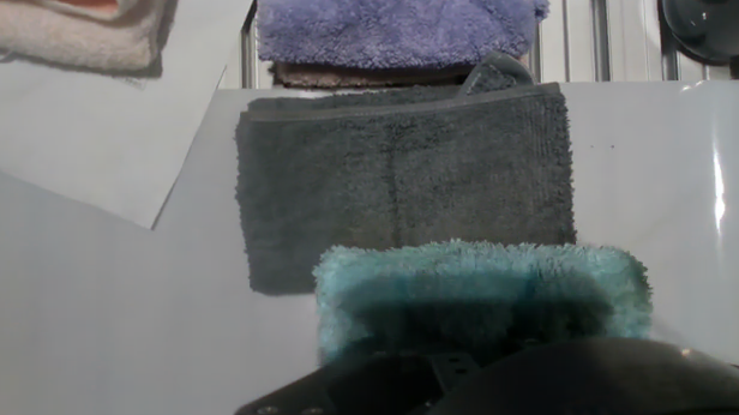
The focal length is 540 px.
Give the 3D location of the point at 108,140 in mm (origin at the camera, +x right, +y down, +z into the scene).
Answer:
(-165, -42, 345)

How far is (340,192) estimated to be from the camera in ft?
1.003

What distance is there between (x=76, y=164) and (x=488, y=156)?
10.03 inches

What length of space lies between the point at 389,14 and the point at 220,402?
250 millimetres

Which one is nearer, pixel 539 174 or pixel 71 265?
pixel 539 174

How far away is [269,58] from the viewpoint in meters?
0.304

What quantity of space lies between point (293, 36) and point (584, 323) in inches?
8.46

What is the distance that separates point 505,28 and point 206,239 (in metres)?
0.217

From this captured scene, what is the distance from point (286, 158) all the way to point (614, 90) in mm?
217

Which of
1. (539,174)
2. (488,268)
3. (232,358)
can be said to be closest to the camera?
(488,268)

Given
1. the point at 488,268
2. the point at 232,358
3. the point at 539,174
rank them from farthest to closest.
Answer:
1. the point at 232,358
2. the point at 539,174
3. the point at 488,268

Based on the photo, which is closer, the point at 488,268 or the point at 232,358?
the point at 488,268

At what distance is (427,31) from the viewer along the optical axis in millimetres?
296

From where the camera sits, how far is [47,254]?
1.119 ft

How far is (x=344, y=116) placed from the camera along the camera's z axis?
11.81 inches

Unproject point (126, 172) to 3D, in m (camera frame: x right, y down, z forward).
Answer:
(-0.153, -0.022, 0.344)

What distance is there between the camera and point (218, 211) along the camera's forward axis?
13.54 inches

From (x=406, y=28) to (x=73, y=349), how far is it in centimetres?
27.8

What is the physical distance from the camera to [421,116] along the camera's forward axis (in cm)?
30.4

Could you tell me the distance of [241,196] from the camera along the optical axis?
0.295 meters

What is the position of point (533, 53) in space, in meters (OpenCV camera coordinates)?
(0.106, -0.100, 0.353)

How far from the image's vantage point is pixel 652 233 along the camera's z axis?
345mm
